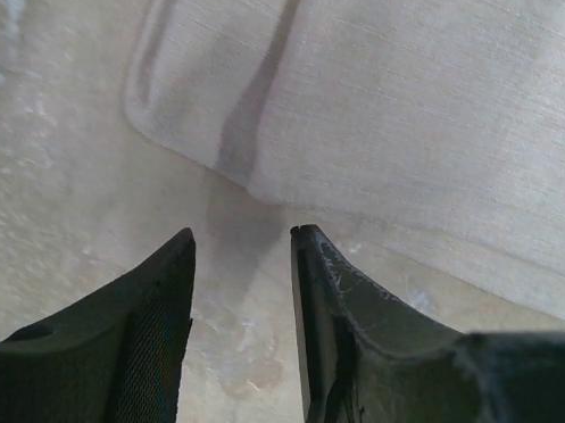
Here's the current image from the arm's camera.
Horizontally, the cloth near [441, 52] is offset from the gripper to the right.
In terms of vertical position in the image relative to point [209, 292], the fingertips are further up.
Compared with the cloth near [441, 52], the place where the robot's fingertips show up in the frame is lower.
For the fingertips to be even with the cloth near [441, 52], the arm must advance 4.3 cm.
